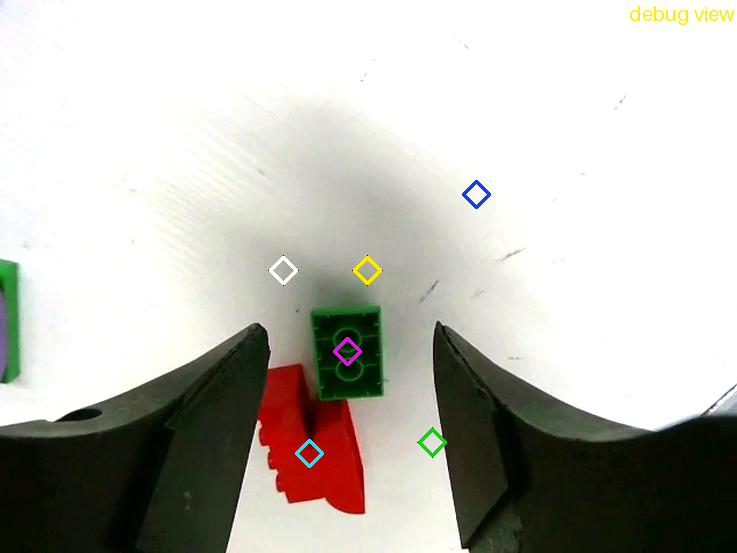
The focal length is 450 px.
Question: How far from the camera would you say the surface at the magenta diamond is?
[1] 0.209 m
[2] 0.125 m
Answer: 1

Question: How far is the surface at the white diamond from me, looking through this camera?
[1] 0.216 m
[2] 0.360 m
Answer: 1

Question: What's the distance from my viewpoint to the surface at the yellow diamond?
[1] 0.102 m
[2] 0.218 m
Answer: 2

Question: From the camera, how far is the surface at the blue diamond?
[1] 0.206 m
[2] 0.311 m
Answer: 1

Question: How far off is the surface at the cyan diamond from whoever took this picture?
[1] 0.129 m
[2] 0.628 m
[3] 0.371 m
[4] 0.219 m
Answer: 4

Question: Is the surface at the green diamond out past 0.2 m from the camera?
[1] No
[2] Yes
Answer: 2

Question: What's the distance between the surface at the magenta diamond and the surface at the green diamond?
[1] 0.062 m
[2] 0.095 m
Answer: 2

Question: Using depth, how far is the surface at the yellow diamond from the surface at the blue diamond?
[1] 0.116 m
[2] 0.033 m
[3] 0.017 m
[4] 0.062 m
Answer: 4

